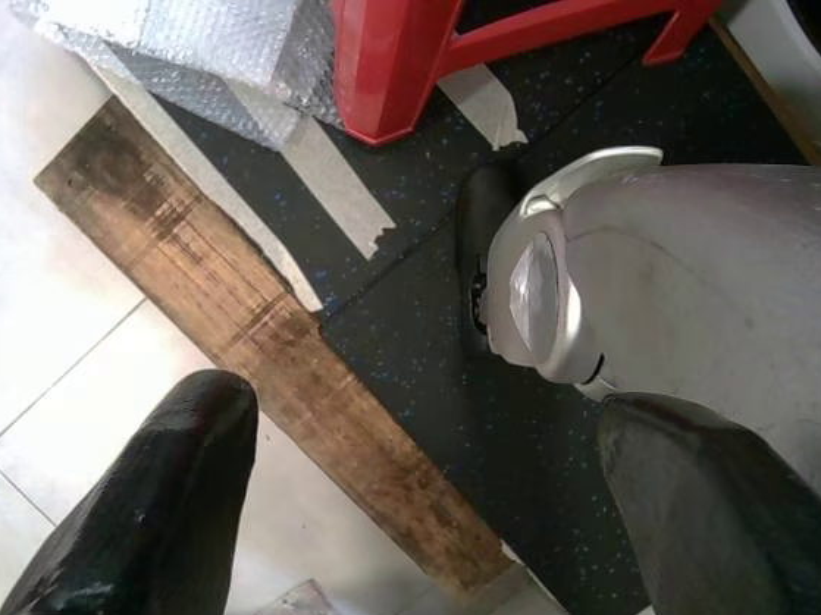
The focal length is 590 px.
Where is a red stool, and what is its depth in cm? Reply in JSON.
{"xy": [395, 44], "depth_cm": 37.6}
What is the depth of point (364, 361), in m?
0.628
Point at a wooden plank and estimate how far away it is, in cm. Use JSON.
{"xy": [112, 179], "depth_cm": 62.3}
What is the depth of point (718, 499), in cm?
6.8
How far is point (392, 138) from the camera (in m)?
0.551
